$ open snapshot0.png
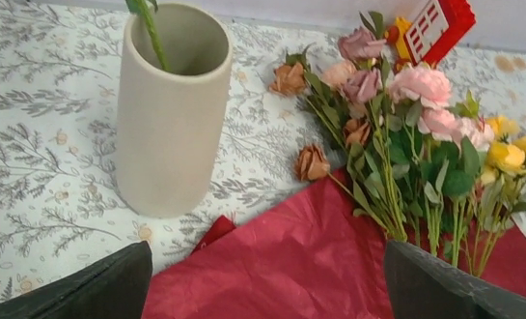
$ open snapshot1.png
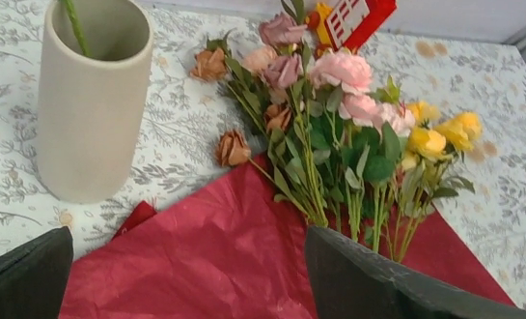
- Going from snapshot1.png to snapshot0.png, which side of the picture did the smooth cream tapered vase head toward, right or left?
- Right.
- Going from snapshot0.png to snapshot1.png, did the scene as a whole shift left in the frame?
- Yes.
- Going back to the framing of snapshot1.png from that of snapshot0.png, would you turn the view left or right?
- Right.
